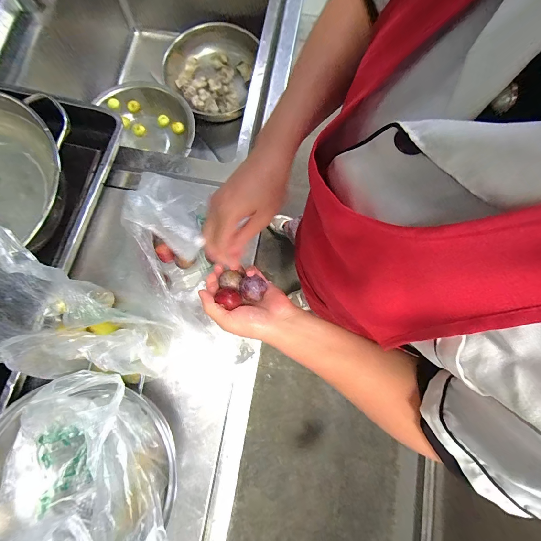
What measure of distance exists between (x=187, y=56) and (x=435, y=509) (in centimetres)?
186.5

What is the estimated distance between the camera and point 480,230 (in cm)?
12.6

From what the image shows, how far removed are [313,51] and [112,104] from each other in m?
0.80

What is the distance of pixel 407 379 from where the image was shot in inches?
10.92

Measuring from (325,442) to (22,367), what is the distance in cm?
122.9

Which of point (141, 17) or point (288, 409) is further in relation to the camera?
point (288, 409)

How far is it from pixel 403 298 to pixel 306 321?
0.16 m

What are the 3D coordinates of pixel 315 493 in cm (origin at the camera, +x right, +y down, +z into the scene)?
(19.3, 95.5, 117.4)

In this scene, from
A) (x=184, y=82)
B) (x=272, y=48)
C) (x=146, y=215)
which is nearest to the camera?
(x=146, y=215)

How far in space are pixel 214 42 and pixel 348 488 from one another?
1783 mm

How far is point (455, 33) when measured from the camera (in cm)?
15.1

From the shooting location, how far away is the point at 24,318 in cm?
38.4

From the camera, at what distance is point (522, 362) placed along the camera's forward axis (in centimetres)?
14.4

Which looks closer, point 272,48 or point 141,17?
point 272,48

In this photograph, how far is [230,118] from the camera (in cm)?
86.8

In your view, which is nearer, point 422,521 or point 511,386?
point 511,386

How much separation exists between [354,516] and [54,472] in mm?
1260

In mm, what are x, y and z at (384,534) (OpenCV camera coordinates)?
(473, 1094, 1140)

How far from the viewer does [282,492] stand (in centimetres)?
115.5

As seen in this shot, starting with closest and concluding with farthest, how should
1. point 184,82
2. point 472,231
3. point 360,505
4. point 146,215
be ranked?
point 472,231 < point 146,215 < point 184,82 < point 360,505

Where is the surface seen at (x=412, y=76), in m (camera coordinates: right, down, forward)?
(0.090, -0.123, 0.174)

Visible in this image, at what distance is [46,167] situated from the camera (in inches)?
19.43

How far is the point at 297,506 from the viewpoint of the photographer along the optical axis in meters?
1.15
